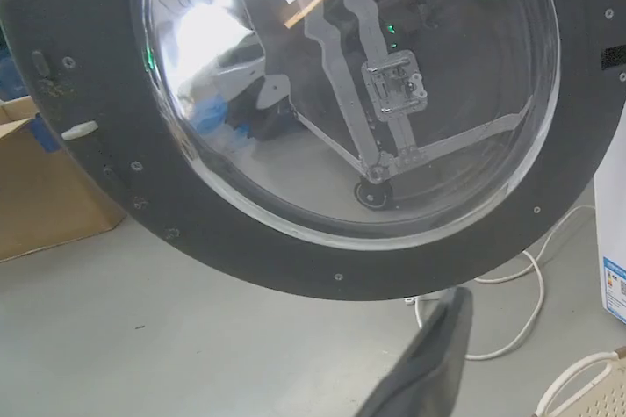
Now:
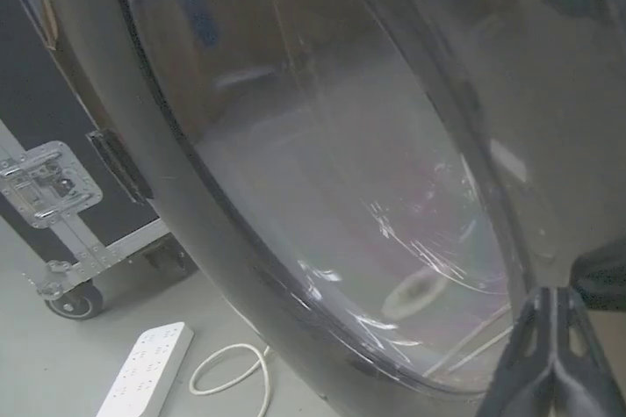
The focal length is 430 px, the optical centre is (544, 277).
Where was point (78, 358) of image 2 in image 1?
hidden
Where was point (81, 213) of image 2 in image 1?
[411, 116]
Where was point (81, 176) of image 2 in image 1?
[420, 83]
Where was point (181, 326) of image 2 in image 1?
hidden
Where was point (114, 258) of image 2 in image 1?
[423, 160]
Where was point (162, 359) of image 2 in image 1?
hidden
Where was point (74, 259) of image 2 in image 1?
[398, 153]
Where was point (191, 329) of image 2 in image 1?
hidden
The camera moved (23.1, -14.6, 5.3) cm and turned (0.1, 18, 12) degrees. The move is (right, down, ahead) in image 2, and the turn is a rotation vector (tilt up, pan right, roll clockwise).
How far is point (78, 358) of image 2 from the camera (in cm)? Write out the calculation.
Match in image 1: hidden, so can't triangulate
Estimated depth ≈ 86.2 cm
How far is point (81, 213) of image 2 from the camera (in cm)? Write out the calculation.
Match in image 1: (411, 116)
Lens distortion: too large to triangulate
Estimated depth ≈ 79.3 cm
